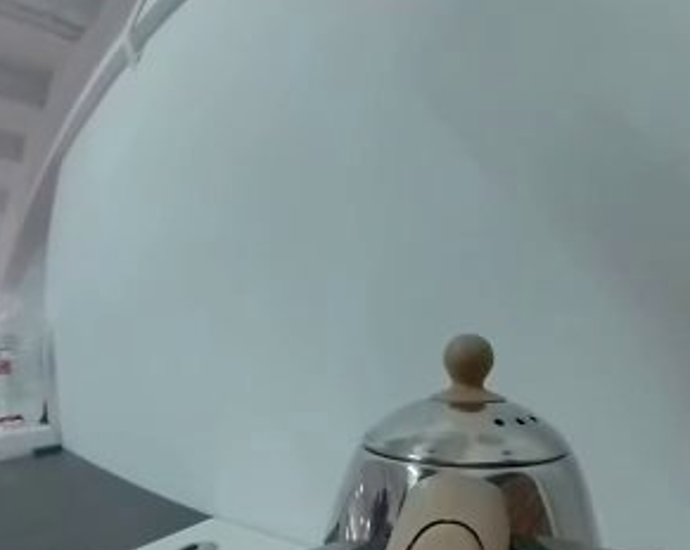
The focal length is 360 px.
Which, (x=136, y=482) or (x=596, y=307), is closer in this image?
(x=596, y=307)

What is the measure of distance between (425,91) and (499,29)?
0.361 feet

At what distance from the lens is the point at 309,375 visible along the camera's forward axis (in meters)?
0.427

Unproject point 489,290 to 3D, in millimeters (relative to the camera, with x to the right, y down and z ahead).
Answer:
(131, 11, 307)

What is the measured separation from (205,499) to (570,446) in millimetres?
590

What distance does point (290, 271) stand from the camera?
1.560 ft

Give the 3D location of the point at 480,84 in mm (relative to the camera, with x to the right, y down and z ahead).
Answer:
(132, -211, 354)

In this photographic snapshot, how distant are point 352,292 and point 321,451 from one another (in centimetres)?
19.4

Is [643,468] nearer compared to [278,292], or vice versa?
[643,468]

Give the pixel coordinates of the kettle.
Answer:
(465, 453)

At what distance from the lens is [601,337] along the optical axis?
23.7 cm

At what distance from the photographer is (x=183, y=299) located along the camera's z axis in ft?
2.079

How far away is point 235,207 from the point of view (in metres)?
0.578

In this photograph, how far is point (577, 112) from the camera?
28.4 cm

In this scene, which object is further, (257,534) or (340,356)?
(257,534)

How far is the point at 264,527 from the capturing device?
448mm

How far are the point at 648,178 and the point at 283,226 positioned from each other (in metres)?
0.425

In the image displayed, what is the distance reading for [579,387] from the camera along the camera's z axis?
0.785 ft
